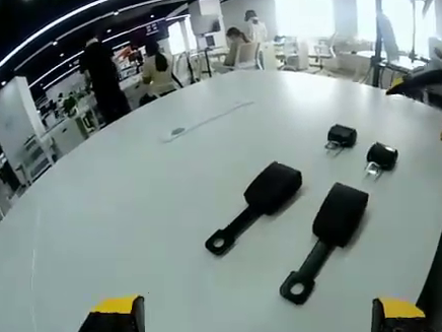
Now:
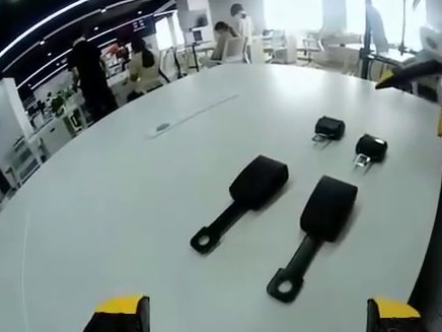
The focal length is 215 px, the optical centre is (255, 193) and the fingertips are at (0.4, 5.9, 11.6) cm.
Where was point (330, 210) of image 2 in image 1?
[341, 216]
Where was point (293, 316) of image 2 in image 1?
[304, 317]
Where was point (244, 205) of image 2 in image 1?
[258, 210]
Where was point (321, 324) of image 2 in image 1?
[331, 325]
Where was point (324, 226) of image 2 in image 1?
[336, 232]
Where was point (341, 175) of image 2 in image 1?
[352, 182]
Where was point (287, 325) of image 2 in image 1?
[298, 326]
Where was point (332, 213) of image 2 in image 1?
[343, 219]
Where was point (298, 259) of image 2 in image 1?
[310, 263]
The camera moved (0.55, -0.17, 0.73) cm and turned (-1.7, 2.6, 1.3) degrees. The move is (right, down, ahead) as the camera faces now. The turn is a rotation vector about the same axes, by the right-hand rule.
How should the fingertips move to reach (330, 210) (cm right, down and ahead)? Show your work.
Match in image 1: (341, 216)
Lens distortion: small
Corrected for the turn = (341, 216) rotated by (1.7, -2.6, -1.3) degrees = (330, 207)
Parallax in y = 207 - 210 = -3 px, too small to triangulate
Depth ≈ 21.7 cm
Right of the camera ≈ 7.9 cm
Down from the camera ≈ 1.8 cm
From the fingertips = (right, down, depth) - fingertips = (7.9, 1.8, 21.7) - (0.4, 5.9, 11.6) = (7.5, -4.1, 10.1) cm
Is that point where the fingertips would close? no
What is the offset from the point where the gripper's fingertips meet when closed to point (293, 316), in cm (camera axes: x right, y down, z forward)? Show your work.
Match in image 1: (304, 317)
Lens distortion: too large to triangulate
Depth ≈ 17.1 cm
Right of the camera ≈ 3.5 cm
Down from the camera ≈ 11.1 cm
From the fingertips = (right, down, depth) - fingertips = (3.5, 11.1, 17.1) - (0.4, 5.9, 11.6) = (3.1, 5.2, 5.5) cm
Is that point where the fingertips would close? no
